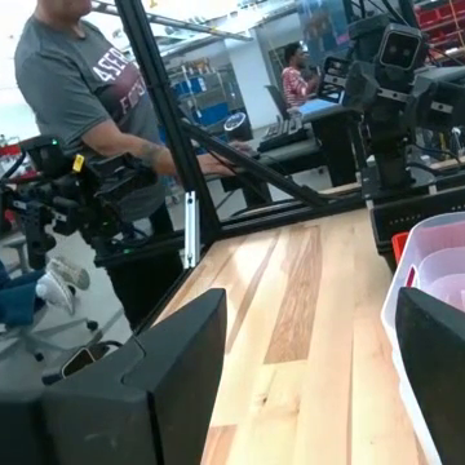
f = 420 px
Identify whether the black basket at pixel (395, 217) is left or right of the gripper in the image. right
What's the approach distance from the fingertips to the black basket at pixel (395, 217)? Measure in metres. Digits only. 0.392
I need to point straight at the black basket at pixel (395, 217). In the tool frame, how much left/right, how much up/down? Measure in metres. 0.139 right / 0.103 down
